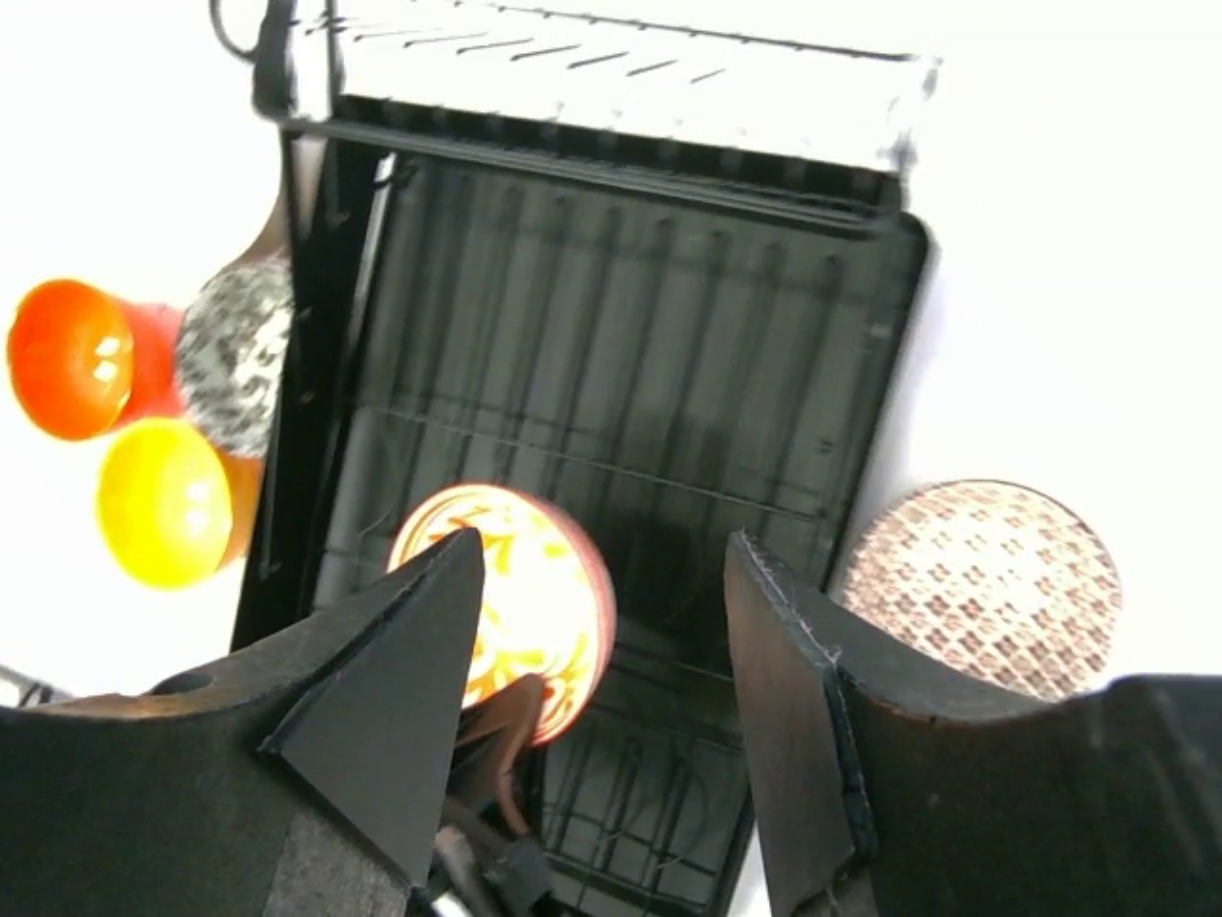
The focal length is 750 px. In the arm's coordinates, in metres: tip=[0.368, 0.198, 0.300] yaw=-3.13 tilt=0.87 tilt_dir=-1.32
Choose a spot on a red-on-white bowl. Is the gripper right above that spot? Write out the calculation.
Red-on-white bowl: pixel (548, 597)
Spot straight below the gripper: (756, 472)
Gap right in the picture ≈ -0.083 m
Gap up in the picture ≈ -0.052 m
Picture right, in the arm's axes = (cos(yaw), sin(yaw)) = (cos(-3.13), sin(-3.13)) = (-1.000, -0.012)
Picture up, in the arm's axes = (-sin(yaw), cos(yaw)) = (0.012, -1.000)
Move = gap right × picture right + gap up × picture up = -0.083 × (-1.000, -0.012) + (-0.052) × (0.012, -1.000) = (0.082, 0.053) m
Target = tip + move = (0.368, 0.198) + (0.082, 0.053) = (0.450, 0.251) m
Length of the move = √(0.082² + 0.053²) = 0.098 m
Lined up (within 0.02 m)? 0.098 ≥ 0.02, so no
